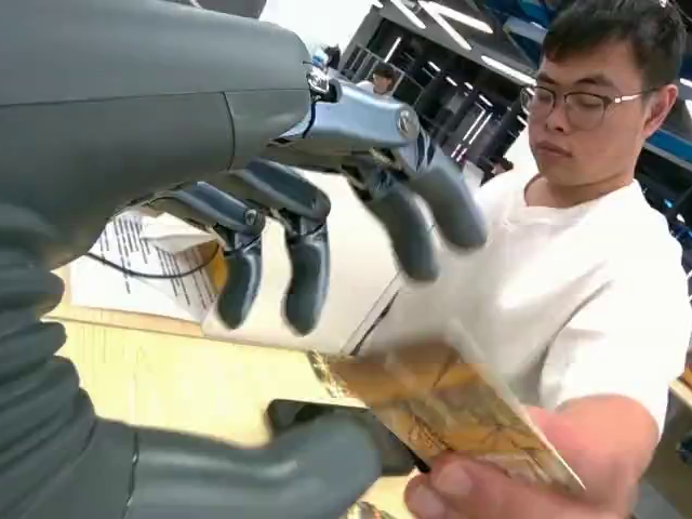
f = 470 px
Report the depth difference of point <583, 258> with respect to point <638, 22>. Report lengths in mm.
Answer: 97 mm
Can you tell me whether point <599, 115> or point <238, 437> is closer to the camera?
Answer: Point <238, 437>
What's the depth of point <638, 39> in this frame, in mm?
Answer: 447 mm
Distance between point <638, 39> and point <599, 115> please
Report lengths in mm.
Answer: 78 mm
